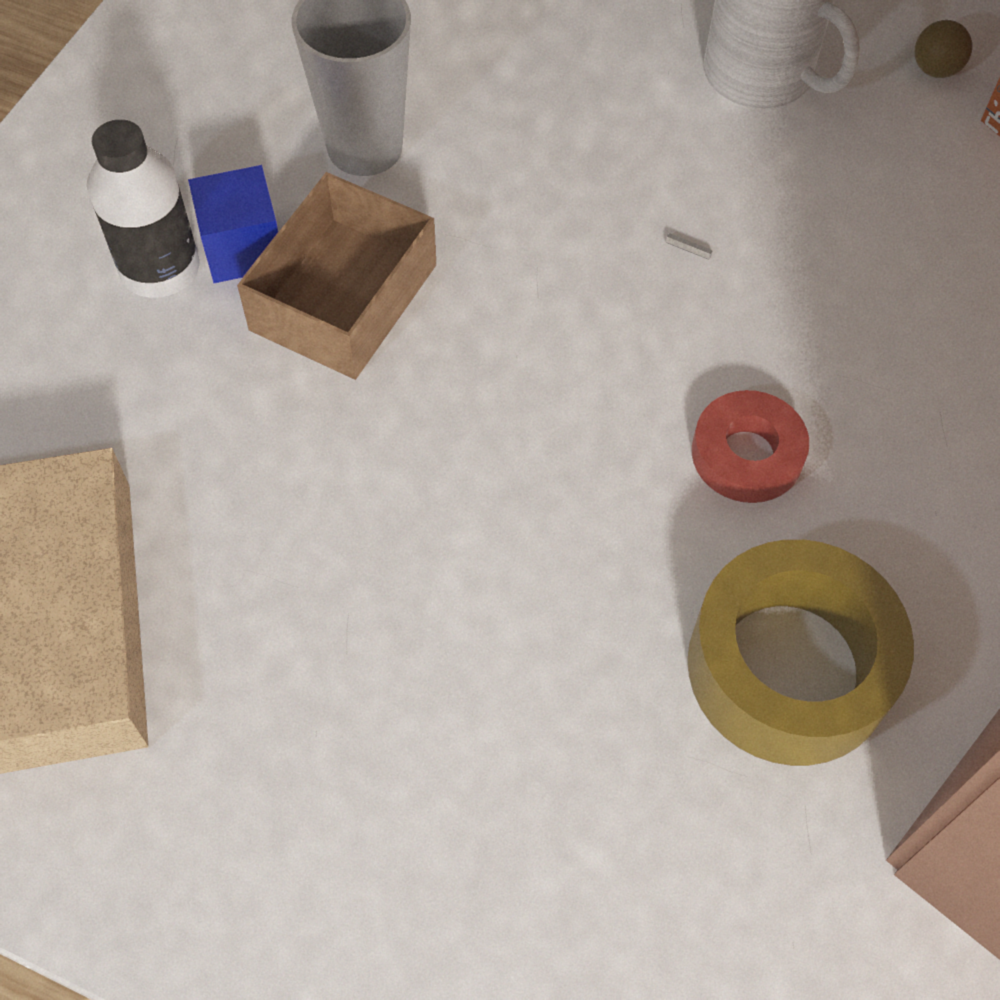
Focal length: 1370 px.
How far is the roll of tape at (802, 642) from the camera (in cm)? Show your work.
Physical size ~ 12.3 cm
Edges: (729, 740), (864, 561)
Size in pixels = sqrt((864 - 729)**2 + (740 - 561)**2) = 224 px
Depth = focal length * physical size / size in pixels = 1370 * 12.3 / 224 = 75.2 cm
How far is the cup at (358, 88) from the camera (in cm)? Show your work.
Physical size ~ 6.2 cm
Edges: (309, 88), (406, 88)
Size in pixels = 406 - 309 = 97 px
Depth = focal length * physical size / size in pixels = 1370 * 6.2 / 97 = 87.6 cm
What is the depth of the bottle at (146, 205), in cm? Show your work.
Physical size ~ 5.3 cm
Edges: (99, 223), (180, 193)
Size in pixels = sqrt((180 - 99)**2 + (223 - 193)**2) = 86 px
Depth = focal length * physical size / size in pixels = 1370 * 5.3 / 86 = 84.4 cm
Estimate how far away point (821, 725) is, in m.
0.71
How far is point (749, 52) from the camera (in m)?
0.94
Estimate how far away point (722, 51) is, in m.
0.95
